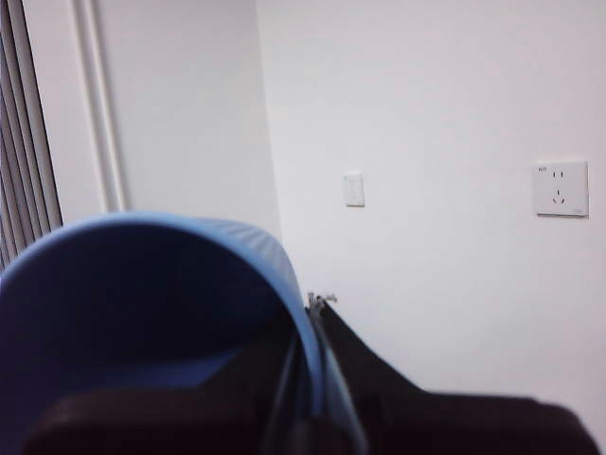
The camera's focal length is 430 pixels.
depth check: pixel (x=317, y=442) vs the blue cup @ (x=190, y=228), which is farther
The blue cup @ (x=190, y=228).

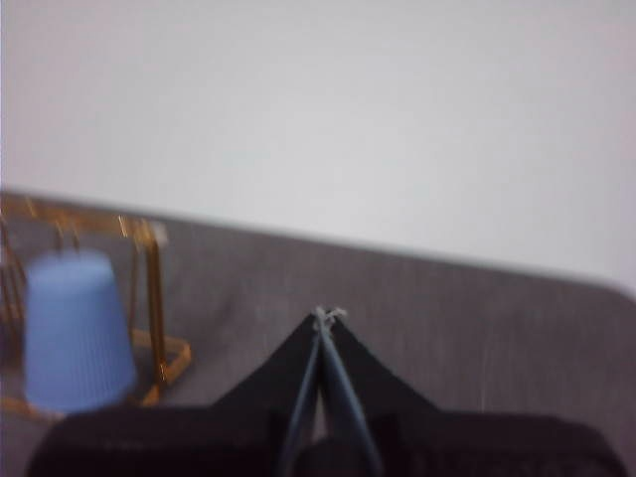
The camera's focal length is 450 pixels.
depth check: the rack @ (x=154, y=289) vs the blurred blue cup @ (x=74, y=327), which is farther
The rack.

